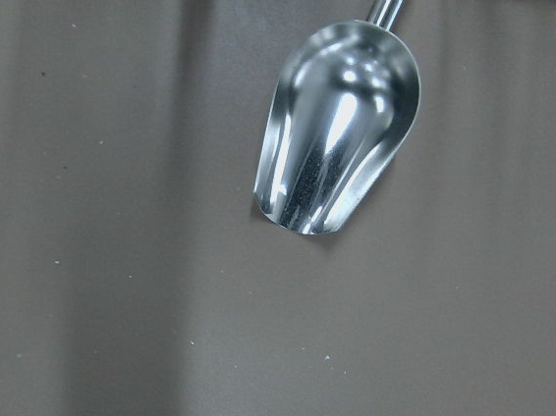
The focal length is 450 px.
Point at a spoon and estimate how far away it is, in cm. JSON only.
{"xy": [345, 102], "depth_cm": 31.6}
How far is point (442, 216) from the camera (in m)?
0.344
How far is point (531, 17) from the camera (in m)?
0.348
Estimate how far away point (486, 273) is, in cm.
34.3
